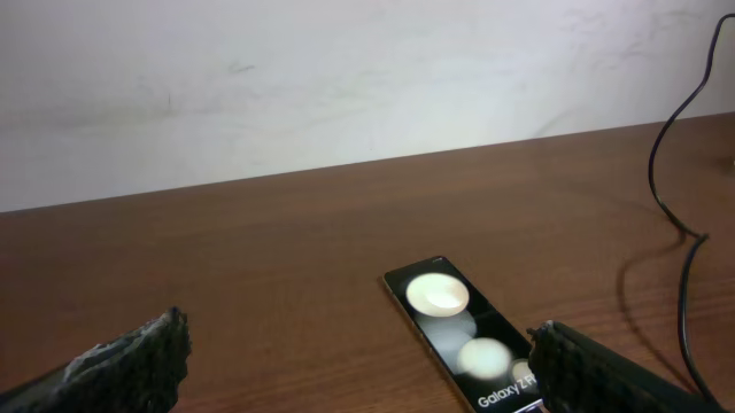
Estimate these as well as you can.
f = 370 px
what depth is point (288, 178) at
(in cm) 59.8 cm
How far does point (508, 251) lie from the point of view of this shot in cm? 39.7 cm
Depth reading at point (487, 327) in cm? 30.3 cm
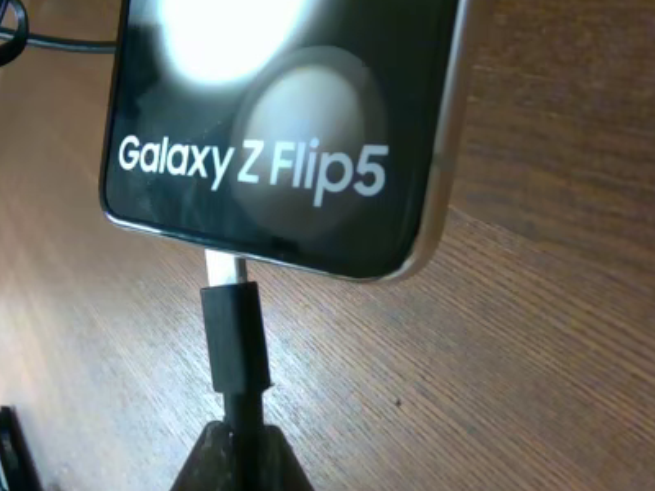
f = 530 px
what depth is point (231, 251) at
(in cm) 8.6 cm
How far does point (36, 172) lie from the point of view of this shot in cm? 47.0 cm
Depth reading at point (285, 301) in cm? 23.6 cm
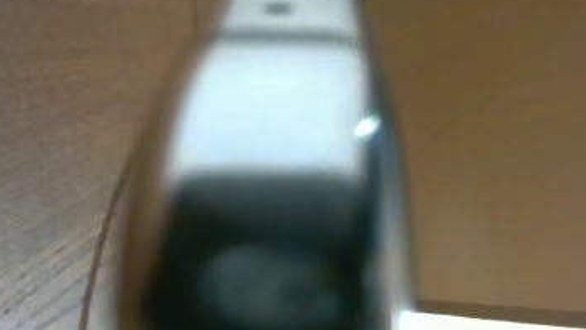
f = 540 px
what depth is point (99, 132) at
(in cm) 26.1 cm
How far does point (481, 94) lie from the point of view of this shot in cm? 88.6 cm
Depth reading at point (40, 109) in cm? 21.8 cm
